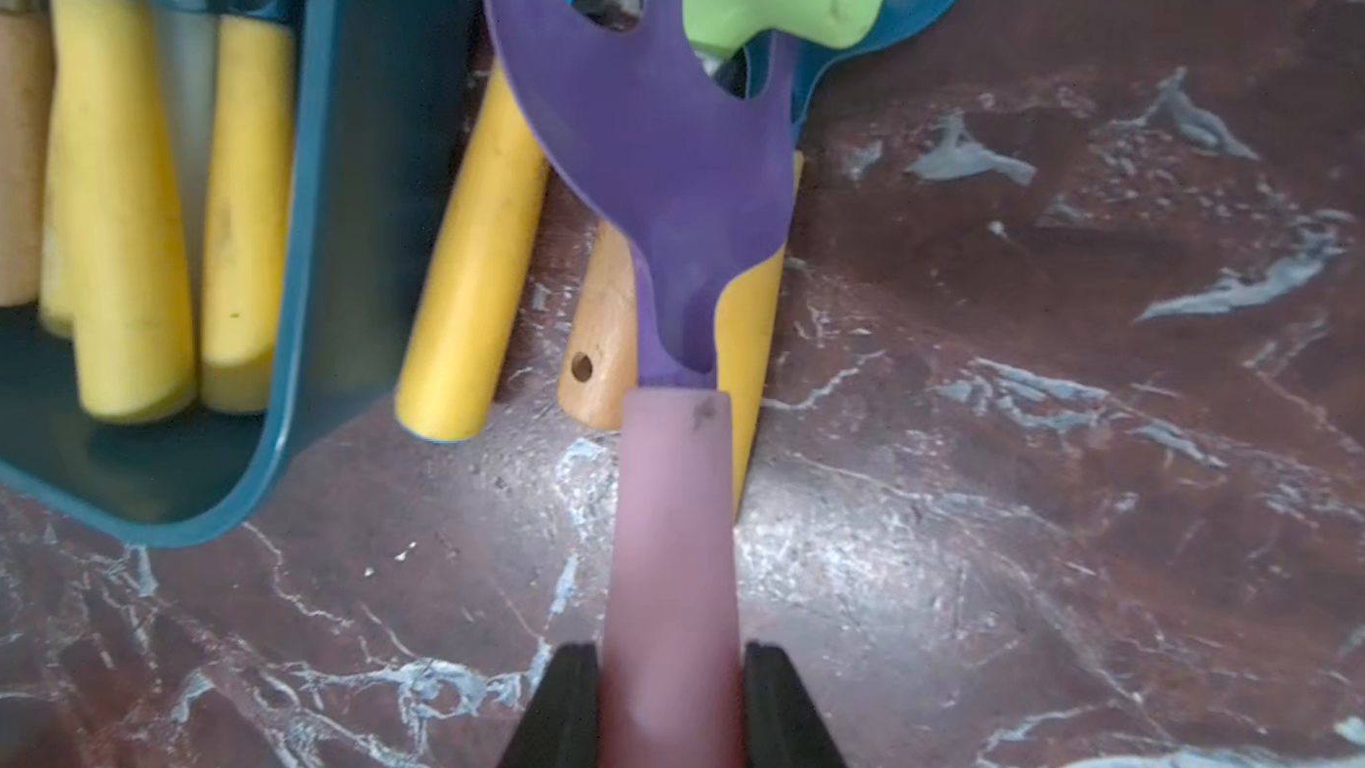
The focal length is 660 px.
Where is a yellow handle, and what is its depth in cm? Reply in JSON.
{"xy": [490, 224], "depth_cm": 16.2}
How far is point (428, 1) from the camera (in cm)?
14.3
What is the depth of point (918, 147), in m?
0.152
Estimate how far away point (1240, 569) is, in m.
0.150
